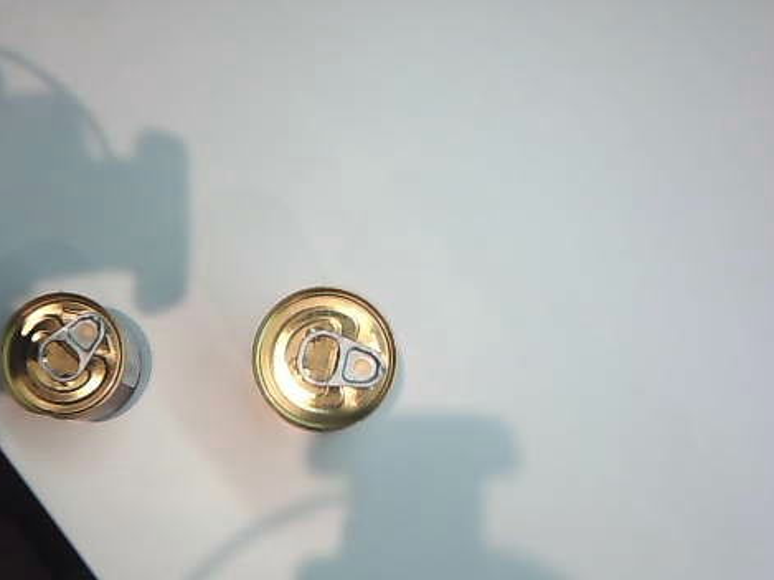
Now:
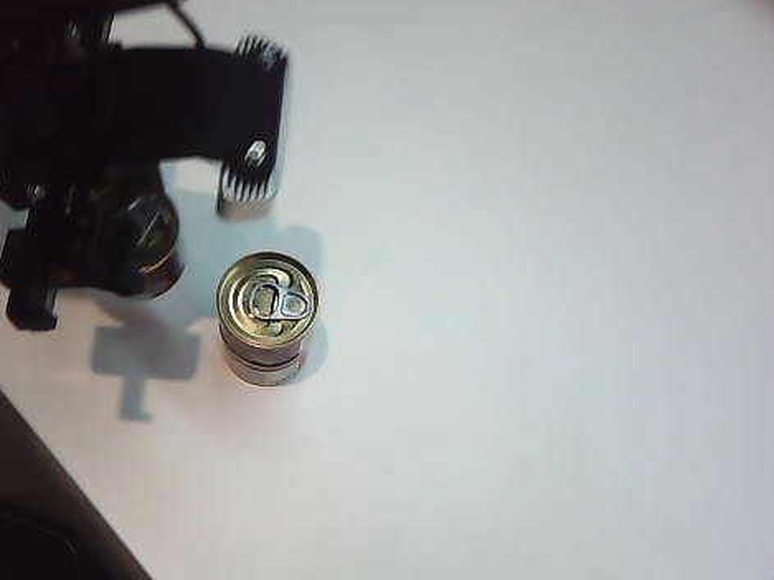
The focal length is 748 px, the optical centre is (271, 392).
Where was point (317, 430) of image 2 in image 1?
[383, 495]
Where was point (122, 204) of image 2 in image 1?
moved
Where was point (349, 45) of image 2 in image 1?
out of view
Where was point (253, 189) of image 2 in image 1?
moved
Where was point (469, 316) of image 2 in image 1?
[601, 342]
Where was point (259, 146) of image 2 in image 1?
moved
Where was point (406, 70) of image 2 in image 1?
out of view
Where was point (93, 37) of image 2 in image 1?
moved
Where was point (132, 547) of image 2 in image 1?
out of view
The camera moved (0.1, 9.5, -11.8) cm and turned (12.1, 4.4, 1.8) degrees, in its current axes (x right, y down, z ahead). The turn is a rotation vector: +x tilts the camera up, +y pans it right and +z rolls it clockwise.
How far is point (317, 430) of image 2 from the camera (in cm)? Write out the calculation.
Match in image 1: (383, 495)
Lens distortion: small
Corrected for the turn = (383, 495) rotated by (-12.1, -4.4, -1.8) degrees = (335, 659)
Shift in y = 659 - 430 = 229 px
Pixels from centre = 659 - 392 = 267 px
Depth = (focal length · move down - pixels from centre · move ahead) / shift = (748 · 9.5 - 267 · (-11.8)) / 229 = (7106 - (-3150.6)) / 229 = 10256.6 / 229 = 44.8 cm
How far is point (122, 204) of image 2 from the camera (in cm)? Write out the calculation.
Match in image 1: it moved, so can't triangulate
Depth ≈ 32.2 cm
